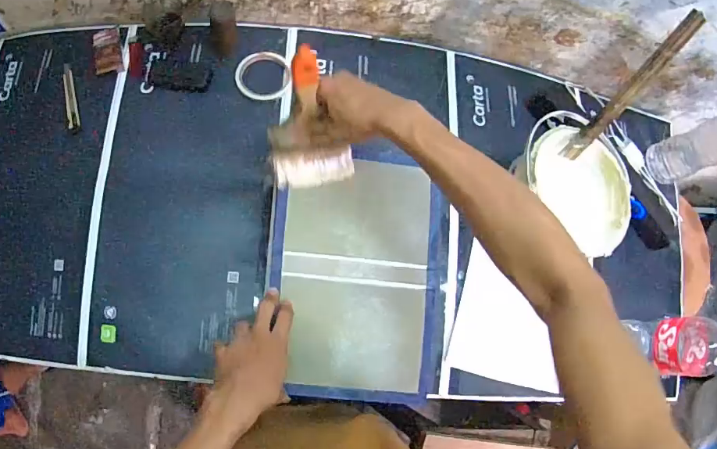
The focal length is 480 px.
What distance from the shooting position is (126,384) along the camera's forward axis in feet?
4.45

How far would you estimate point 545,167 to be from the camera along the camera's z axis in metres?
0.69

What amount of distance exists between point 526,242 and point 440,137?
127 millimetres

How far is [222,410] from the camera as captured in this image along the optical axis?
421 mm

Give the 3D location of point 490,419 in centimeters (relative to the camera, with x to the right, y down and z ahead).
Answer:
(51.4, 69.6, 163.0)

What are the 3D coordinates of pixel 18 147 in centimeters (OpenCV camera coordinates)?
(-59.0, -16.6, 69.1)

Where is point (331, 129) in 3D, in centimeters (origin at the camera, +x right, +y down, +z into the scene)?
(-2.7, -10.5, 52.3)

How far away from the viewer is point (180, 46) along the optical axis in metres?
0.78

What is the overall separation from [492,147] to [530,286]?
48.8cm

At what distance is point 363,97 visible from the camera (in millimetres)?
479

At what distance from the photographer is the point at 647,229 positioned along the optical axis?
0.88m

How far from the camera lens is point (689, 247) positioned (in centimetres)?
134.9

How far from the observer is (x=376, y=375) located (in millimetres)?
622

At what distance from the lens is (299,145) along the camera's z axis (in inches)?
22.15
